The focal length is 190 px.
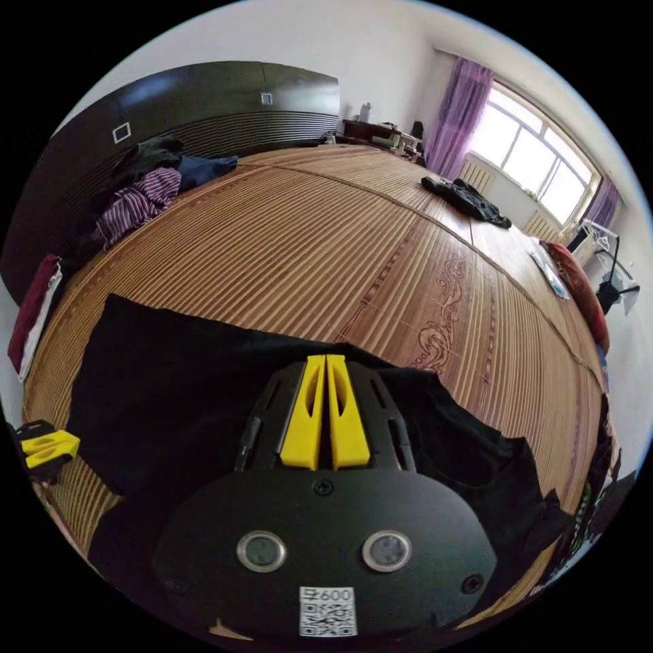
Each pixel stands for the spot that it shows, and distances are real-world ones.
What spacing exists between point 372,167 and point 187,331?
0.976 m

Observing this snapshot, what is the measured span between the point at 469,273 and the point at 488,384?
0.253 meters

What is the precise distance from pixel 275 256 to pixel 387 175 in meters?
0.729

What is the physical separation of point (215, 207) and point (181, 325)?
346 millimetres

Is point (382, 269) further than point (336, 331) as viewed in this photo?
Yes

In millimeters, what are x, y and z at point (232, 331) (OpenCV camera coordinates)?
(-111, -4, 213)

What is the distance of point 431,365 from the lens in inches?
9.05

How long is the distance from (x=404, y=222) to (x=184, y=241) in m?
0.493

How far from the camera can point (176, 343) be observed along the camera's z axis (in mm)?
196

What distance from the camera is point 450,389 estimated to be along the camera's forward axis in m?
0.217

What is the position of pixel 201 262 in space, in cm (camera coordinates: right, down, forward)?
(-21.2, -12.2, 27.1)

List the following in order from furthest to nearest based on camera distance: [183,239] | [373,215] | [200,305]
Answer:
[373,215] > [183,239] > [200,305]

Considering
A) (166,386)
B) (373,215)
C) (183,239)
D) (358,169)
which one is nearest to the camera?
(166,386)

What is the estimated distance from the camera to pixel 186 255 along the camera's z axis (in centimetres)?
27.6

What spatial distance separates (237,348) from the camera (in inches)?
7.86

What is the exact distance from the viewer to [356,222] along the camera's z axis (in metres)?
0.370

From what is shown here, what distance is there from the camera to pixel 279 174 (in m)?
0.494

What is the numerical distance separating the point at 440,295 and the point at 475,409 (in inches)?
7.65

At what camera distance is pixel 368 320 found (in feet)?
0.820

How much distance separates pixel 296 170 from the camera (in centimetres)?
52.7

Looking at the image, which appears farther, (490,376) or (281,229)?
(281,229)

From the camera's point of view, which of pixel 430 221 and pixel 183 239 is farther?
pixel 430 221

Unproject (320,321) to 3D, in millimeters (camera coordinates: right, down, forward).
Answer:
(-9, -17, 240)
